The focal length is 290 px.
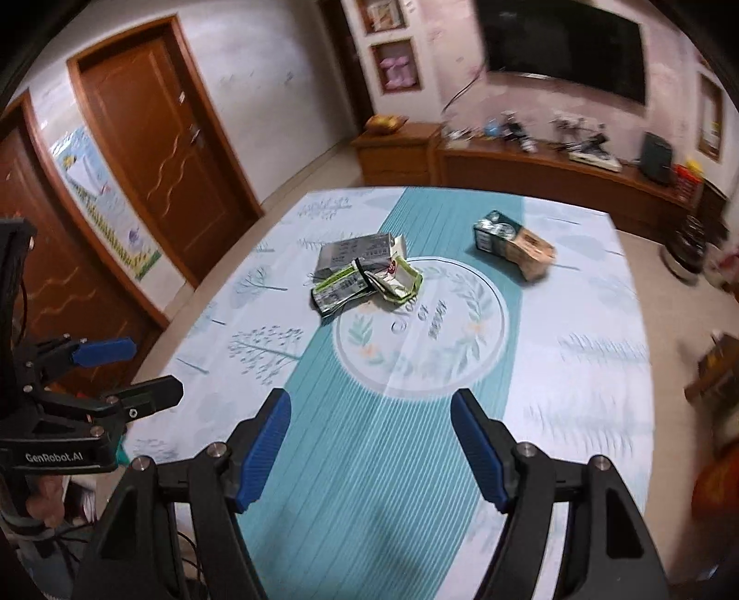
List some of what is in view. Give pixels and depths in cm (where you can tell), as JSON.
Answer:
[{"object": "dark television", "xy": [561, 46]}, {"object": "long wooden cabinet", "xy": [531, 173], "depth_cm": 123.1}]

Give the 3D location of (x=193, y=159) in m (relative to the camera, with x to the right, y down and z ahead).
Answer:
(-1.336, -1.205, 1.577)

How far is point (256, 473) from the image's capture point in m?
0.073

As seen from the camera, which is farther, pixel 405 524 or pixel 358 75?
pixel 358 75

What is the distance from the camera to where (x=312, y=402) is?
0.919 ft

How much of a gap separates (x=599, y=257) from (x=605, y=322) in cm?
12.4

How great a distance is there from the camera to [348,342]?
318 mm

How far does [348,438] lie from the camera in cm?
24.8

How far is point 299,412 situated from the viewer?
0.276m

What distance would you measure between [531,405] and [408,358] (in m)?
0.133

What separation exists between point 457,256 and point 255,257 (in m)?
0.354

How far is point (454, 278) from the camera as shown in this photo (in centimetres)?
34.1

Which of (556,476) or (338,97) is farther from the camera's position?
(338,97)

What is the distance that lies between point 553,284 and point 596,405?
161mm

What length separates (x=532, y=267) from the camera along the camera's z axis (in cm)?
28.9

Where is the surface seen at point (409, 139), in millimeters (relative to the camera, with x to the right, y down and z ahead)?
(212, -963, 1290)

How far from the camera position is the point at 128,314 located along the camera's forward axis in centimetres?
134.3
